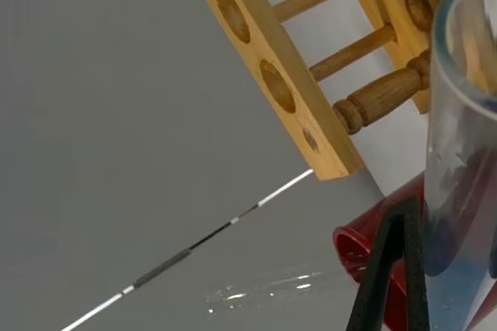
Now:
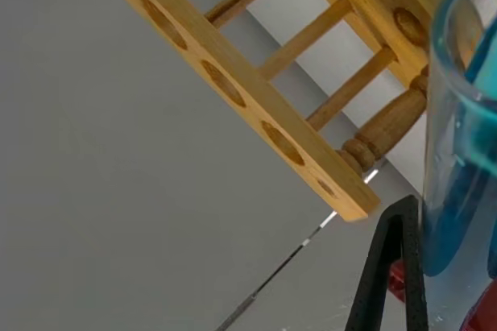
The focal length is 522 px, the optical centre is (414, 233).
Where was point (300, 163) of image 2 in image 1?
[290, 111]
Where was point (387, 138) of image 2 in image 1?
[378, 107]
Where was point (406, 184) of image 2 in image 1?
[366, 170]
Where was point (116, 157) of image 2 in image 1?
[74, 75]
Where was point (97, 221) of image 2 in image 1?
[39, 138]
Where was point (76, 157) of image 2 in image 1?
[29, 65]
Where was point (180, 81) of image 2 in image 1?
[160, 15]
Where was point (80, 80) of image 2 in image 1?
out of view
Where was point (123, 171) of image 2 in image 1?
[79, 92]
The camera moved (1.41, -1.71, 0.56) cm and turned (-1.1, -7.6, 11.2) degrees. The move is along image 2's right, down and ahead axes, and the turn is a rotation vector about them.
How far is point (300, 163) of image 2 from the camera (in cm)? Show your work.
In image 1: (290, 111)
Lens distortion: small
Corrected for the turn = (290, 111) rotated by (1.1, 7.6, -11.2) degrees = (339, 123)
Parallax in y = 123 − 163 = -40 px
Pixels from centre = 123 − 233 = -110 px
Depth = (focal length × move down − pixels from centre × move ahead) ÷ parallax = (522 × (-1.71) − (-110) × 0.56) ÷ (-40) = (-892.62 − (-61.6)) ÷ (-40) = -831.02 ÷ (-40) = 20.8 cm
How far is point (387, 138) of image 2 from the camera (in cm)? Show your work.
In image 1: (378, 107)
Lens distortion: small
Corrected for the turn = (378, 107) rotated by (1.1, 7.6, -11.2) degrees = (422, 100)
Parallax in y = 100 − 138 = -38 px
Pixels from centre = 100 − 233 = -133 px
Depth = (focal length × move down − pixels from centre × move ahead) ÷ parallax = (522 × (-1.71) − (-133) × 0.56) ÷ (-38) = (-892.62 − (-74.48)) ÷ (-38) = -818.14 ÷ (-38) = 21.5 cm
